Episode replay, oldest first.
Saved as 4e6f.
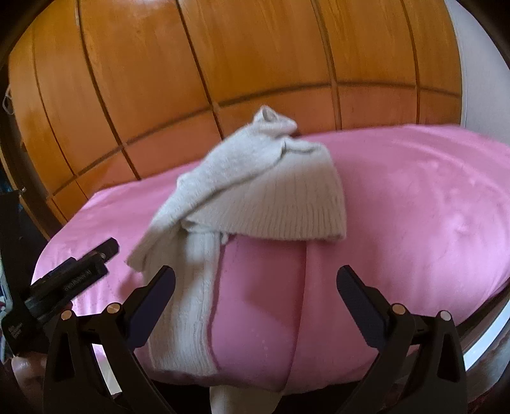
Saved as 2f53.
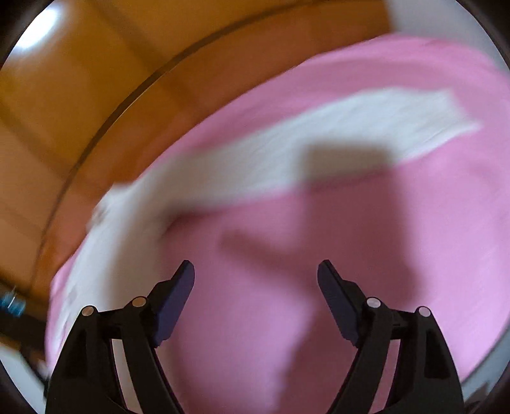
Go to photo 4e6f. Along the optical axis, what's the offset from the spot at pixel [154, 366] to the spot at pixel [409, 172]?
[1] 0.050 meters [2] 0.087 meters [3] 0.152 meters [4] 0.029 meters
3
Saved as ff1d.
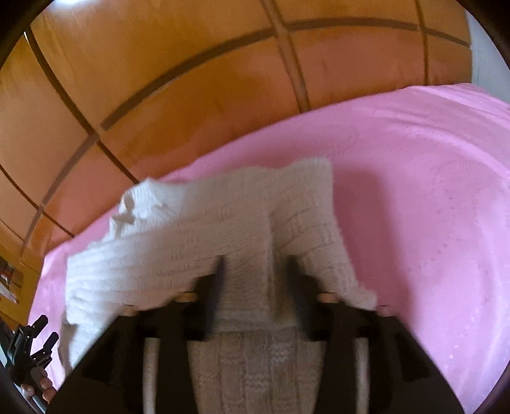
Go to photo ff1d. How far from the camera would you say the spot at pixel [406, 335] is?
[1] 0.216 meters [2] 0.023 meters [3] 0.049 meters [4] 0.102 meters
3
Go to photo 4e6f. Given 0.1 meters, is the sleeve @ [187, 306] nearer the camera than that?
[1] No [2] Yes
1
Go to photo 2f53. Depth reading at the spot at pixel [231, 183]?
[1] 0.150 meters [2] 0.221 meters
2
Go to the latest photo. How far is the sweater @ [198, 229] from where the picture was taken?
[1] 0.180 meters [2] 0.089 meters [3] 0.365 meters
1
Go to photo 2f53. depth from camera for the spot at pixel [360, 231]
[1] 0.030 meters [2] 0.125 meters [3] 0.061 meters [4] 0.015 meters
2
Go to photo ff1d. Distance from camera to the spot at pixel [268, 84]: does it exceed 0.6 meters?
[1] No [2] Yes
1
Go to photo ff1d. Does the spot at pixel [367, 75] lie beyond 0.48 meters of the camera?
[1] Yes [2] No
2
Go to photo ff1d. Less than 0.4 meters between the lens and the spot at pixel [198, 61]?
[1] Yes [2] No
1
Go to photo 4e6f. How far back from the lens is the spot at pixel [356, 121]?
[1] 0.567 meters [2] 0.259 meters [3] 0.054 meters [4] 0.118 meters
1
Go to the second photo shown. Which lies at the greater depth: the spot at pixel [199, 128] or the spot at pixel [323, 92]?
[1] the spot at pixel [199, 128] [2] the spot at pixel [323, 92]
1
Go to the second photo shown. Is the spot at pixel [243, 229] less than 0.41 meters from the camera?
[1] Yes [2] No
1
